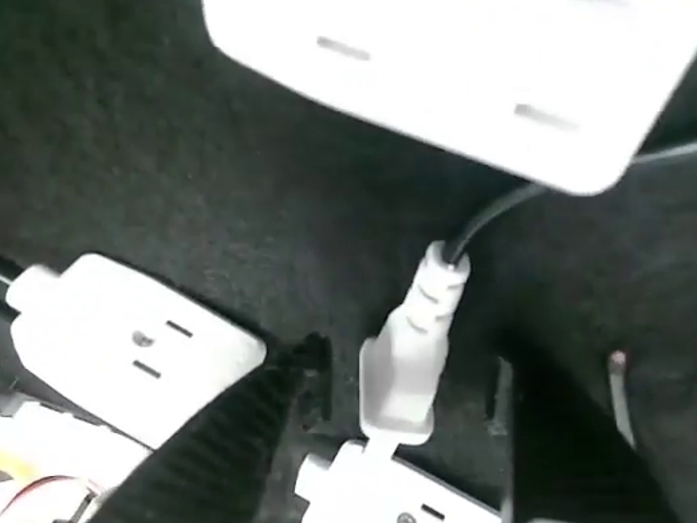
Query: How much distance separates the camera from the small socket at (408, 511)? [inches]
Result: roughly 6.4 inches
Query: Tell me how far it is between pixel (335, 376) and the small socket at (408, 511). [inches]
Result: roughly 1.8 inches
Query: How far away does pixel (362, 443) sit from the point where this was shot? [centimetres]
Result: roughly 16.8 centimetres
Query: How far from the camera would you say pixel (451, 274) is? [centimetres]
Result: roughly 10.0 centimetres
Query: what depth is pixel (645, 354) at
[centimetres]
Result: roughly 10.8 centimetres
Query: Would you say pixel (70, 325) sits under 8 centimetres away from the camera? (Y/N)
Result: N
